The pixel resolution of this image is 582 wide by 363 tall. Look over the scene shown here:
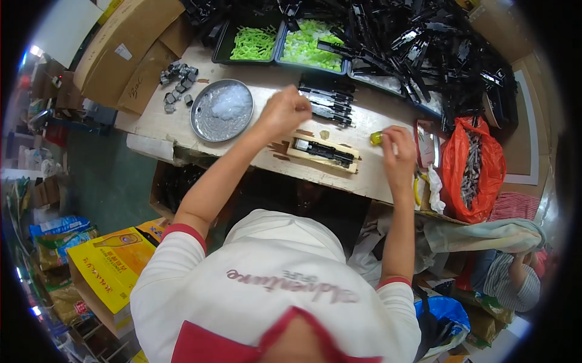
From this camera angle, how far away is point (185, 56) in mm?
396

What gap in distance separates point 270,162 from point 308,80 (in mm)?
194

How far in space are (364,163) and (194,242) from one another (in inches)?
13.69

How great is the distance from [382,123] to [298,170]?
0.223 meters

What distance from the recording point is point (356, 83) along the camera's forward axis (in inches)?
14.46

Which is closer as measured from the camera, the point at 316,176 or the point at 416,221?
the point at 316,176

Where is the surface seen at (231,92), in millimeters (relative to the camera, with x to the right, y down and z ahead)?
(-117, -182, 370)

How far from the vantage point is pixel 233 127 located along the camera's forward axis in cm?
38.1

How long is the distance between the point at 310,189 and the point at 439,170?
0.401 metres

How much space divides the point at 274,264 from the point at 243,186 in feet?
1.198

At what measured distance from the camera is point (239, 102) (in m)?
0.369

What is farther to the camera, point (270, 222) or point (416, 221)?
point (416, 221)

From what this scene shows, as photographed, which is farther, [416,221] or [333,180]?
[416,221]

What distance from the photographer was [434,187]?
0.320m

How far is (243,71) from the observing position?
39.1 centimetres

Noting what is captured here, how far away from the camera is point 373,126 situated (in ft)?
1.209

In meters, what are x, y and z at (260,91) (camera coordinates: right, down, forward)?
(-0.054, -0.184, 0.377)

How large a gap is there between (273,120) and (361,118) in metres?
0.222

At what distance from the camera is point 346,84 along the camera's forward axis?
0.359 metres

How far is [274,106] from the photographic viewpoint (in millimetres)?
265

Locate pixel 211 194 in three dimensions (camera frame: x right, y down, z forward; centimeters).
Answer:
(-11.9, 3.0, 28.5)
